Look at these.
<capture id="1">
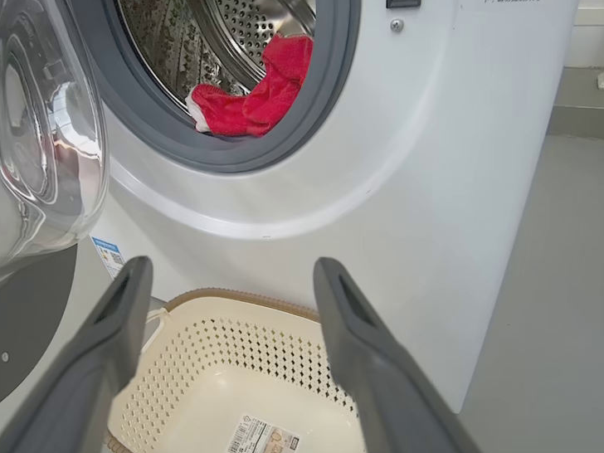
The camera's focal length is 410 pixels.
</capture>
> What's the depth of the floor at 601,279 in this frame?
65.6 cm
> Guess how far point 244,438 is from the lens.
49.2 cm
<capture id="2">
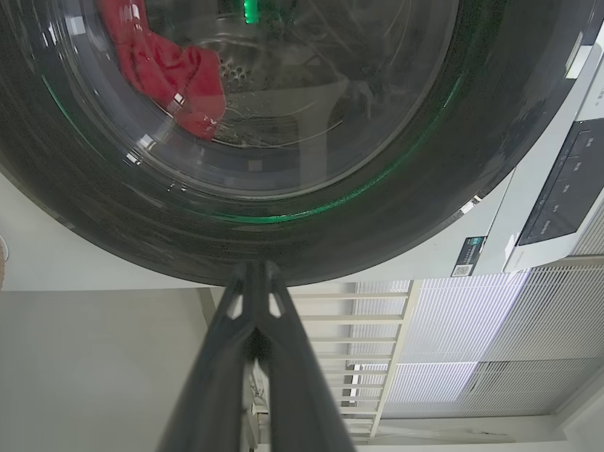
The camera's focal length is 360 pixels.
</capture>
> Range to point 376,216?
33.9 cm
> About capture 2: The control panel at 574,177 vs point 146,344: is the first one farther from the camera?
no
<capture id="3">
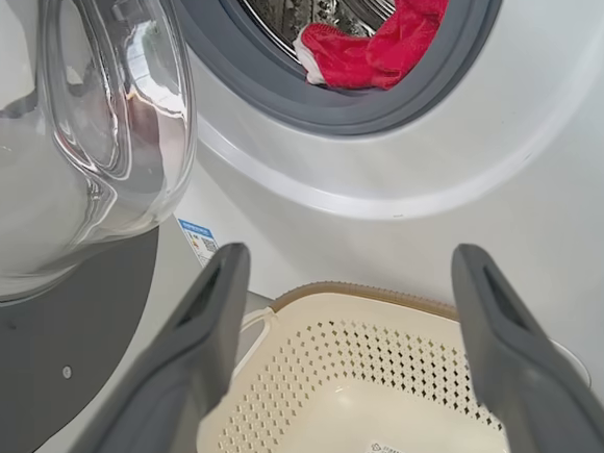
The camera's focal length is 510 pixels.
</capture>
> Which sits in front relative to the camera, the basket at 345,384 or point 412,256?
point 412,256
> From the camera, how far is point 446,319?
46.2 cm
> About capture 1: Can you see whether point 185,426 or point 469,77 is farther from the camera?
point 185,426
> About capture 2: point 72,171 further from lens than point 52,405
no
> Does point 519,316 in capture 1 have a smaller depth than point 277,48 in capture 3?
no
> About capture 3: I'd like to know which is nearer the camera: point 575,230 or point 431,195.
point 575,230
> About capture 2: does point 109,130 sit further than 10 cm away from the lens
yes
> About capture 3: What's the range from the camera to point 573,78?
27.7 cm
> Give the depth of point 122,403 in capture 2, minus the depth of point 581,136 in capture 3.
56.9 cm
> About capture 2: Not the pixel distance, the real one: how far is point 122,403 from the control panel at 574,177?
100.2 cm
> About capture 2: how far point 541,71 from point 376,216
15.9 cm
